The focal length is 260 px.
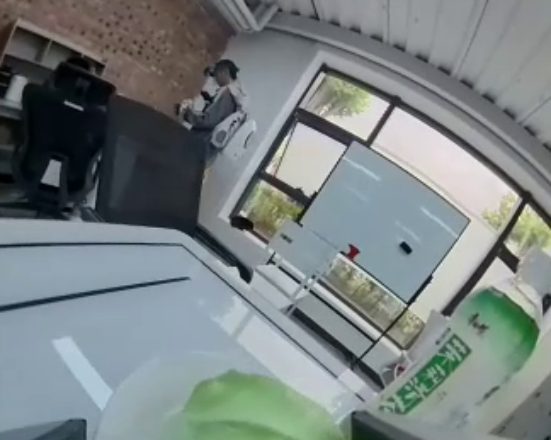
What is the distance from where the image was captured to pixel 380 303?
2615 millimetres

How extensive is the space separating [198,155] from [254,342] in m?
0.899

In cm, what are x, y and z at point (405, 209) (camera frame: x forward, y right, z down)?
(215.2, 107.4, -12.0)

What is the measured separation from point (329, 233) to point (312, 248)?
2.386ft

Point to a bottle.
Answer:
[466,355]

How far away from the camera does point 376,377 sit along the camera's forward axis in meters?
2.307

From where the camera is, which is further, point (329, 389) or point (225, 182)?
point (225, 182)

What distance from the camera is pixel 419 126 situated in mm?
2761

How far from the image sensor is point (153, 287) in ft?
0.763

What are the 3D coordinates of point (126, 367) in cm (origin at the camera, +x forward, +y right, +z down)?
(13.0, -9.8, 9.5)

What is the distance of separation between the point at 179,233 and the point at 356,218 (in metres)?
2.019

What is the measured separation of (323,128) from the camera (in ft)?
10.019

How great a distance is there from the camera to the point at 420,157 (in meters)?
2.730

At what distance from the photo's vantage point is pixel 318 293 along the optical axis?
260.8 cm

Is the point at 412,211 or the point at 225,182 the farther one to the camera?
the point at 225,182

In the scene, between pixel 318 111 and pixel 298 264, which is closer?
pixel 298 264

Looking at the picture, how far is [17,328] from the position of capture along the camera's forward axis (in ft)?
0.321

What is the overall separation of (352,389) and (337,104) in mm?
3210
